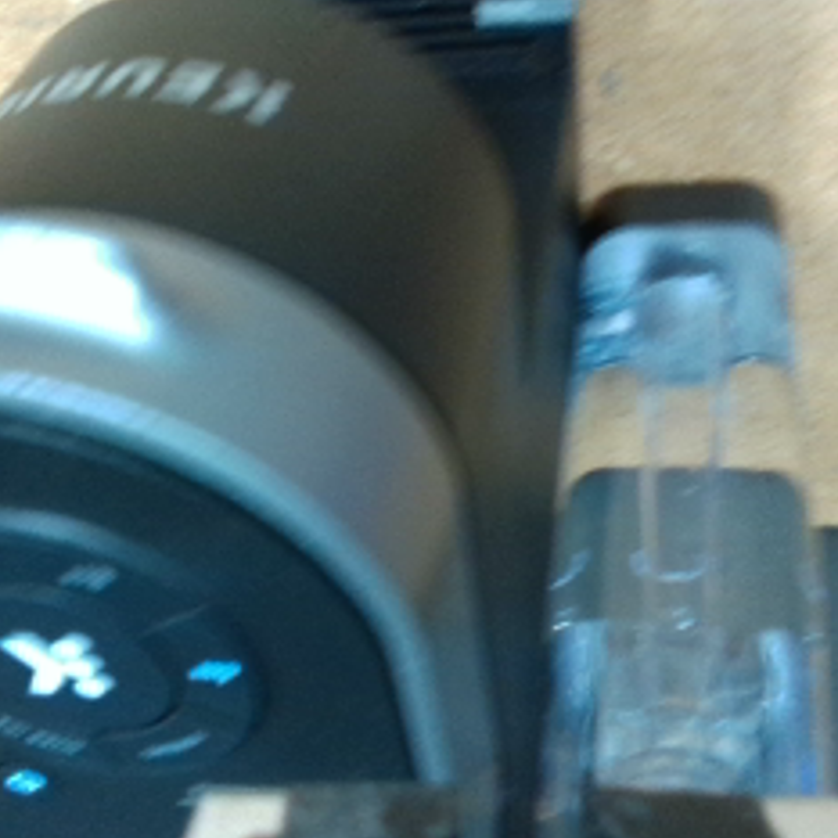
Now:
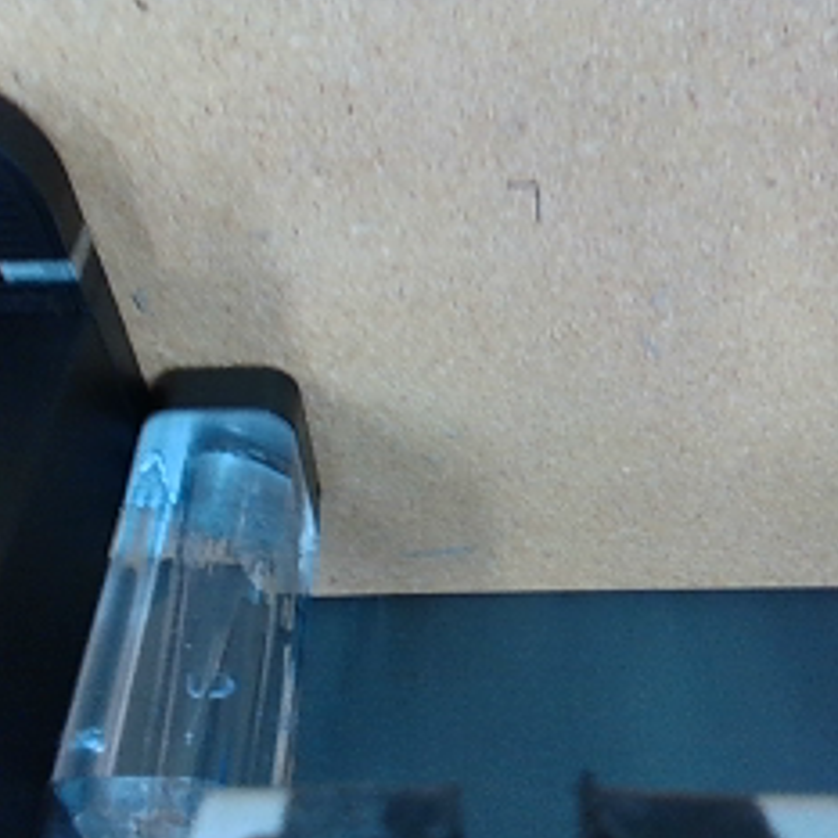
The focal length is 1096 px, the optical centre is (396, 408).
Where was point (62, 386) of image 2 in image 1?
[559, 144]
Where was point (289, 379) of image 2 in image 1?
[775, 197]
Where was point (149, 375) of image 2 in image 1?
[588, 196]
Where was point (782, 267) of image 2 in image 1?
out of view
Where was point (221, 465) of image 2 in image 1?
[698, 294]
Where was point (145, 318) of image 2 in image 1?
[609, 108]
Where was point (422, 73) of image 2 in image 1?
out of view
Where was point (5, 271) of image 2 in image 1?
[481, 11]
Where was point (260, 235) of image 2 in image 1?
out of view
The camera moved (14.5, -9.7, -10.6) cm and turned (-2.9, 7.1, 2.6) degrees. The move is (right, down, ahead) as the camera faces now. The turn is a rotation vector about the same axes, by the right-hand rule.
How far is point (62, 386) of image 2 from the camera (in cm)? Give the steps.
Same point in image 1: (559, 144)
Lens distortion: small
Without the rotation = (559, 144) rotated by (2.9, -7.1, -2.6) degrees = (410, 83)
Parallax in x = 410 − 62 = 348 px
Pixels from centre = 410 − 396 = 14 px
Depth = (focal length × move right − pixels from centre × move ahead) / parallax = (1096 × 14.5 − 14 × (-10.6)) / 348 = (15892 − (-148.4)) / 348 = 16040.4 / 348 = 46.1 cm
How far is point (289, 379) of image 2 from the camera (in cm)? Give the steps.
Same point in image 1: (775, 197)
Lens distortion: small
Without the rotation = (775, 197) rotated by (2.9, -7.1, -2.6) degrees = (621, 133)
Parallax in x = 621 − 289 = 332 px
Pixels from centre = 621 − 396 = 225 px
Depth = (focal length × move right − pixels from centre × move ahead) / parallax = (1096 × 14.5 − 225 × (-10.6)) / 332 = (15892 − (-2385)) / 332 = 18277 / 332 = 55.1 cm
